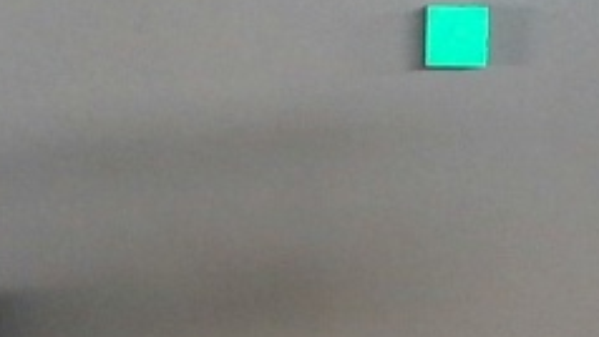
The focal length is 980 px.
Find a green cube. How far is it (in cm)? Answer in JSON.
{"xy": [456, 28], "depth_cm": 55.8}
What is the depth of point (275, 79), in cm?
60.0
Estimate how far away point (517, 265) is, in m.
0.61
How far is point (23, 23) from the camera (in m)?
0.60
